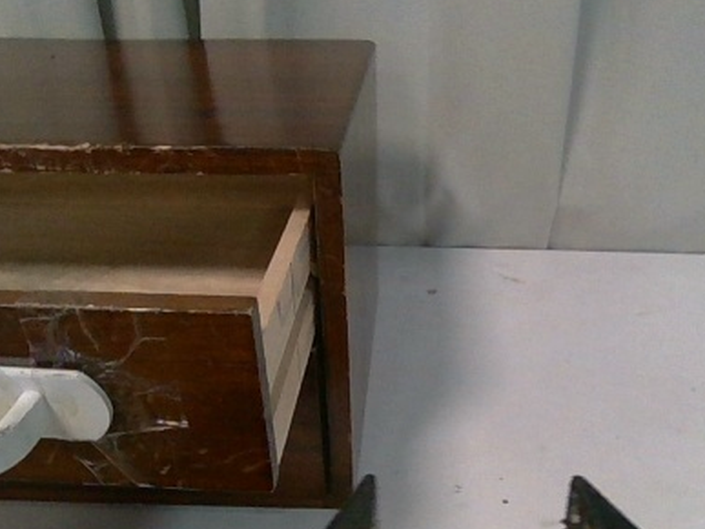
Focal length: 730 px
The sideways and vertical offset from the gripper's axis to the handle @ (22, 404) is 5.1 inches to the left and 2.7 inches down.
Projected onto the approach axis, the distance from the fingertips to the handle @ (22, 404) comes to 4.5 inches.
